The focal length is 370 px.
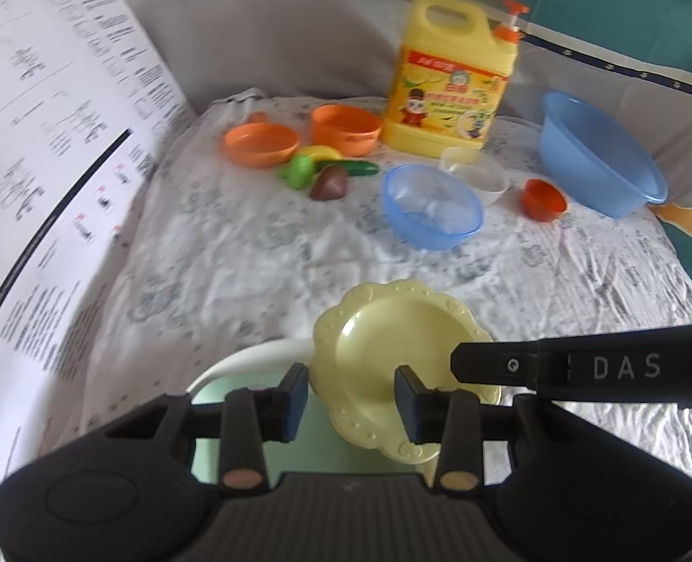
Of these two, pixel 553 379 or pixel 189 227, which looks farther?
pixel 189 227

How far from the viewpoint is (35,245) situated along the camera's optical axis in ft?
0.804

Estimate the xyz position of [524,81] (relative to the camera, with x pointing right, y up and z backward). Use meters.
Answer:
(0.324, 0.365, -0.545)

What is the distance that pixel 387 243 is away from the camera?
0.362 m

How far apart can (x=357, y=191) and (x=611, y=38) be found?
552 mm

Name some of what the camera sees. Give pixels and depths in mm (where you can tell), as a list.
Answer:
- large printed sheet [38,163]
- blue bowl [431,208]: 407 mm
- pale yellow plate [386,347]: 176 mm

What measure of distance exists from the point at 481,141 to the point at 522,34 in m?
0.251

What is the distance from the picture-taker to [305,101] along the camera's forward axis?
529 millimetres

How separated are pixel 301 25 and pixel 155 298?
18.63 inches

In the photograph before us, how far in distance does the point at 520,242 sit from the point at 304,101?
384 mm

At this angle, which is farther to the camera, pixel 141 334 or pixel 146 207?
pixel 146 207

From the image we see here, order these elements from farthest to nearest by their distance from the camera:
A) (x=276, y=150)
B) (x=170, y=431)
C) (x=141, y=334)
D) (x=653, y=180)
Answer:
1. (x=653, y=180)
2. (x=276, y=150)
3. (x=141, y=334)
4. (x=170, y=431)

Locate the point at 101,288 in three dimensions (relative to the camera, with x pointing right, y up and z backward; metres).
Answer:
(-0.238, -0.007, -0.303)

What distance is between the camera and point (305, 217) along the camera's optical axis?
36.8cm

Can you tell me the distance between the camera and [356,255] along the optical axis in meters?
0.343

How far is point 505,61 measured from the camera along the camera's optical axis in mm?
377

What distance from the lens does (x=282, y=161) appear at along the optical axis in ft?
1.343

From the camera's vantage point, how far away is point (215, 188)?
1.247ft
